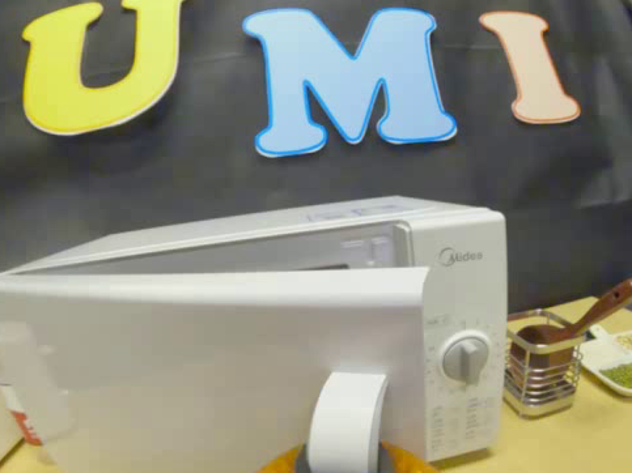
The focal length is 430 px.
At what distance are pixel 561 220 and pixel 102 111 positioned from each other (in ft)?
2.92

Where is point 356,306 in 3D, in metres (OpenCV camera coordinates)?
(0.013, 0.025, 0.130)

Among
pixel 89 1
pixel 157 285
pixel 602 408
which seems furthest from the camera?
pixel 89 1

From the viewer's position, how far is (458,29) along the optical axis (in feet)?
2.39

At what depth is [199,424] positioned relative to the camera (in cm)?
15.4

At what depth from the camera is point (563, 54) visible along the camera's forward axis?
2.473 ft

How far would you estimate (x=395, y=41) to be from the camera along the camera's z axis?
71.0 cm

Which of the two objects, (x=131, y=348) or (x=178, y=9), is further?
(x=178, y=9)

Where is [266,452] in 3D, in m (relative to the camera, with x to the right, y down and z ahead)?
(-0.021, 0.097, 0.145)

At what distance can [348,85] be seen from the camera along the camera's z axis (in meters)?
0.70

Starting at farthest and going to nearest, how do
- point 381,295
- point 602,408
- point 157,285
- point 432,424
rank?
point 602,408 → point 432,424 → point 157,285 → point 381,295

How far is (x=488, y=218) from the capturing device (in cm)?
29.5

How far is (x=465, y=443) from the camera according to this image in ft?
1.08

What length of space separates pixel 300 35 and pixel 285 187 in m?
0.32

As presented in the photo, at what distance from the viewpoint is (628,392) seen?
378mm

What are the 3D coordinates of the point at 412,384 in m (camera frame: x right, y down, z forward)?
(0.032, 0.055, 0.127)

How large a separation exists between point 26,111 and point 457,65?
0.81 metres

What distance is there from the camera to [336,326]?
132 mm

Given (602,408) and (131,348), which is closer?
(131,348)

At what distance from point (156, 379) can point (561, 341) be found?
1.335ft

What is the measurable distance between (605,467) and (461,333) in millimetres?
242

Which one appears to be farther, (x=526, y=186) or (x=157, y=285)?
(x=526, y=186)

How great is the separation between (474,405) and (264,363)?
265 millimetres
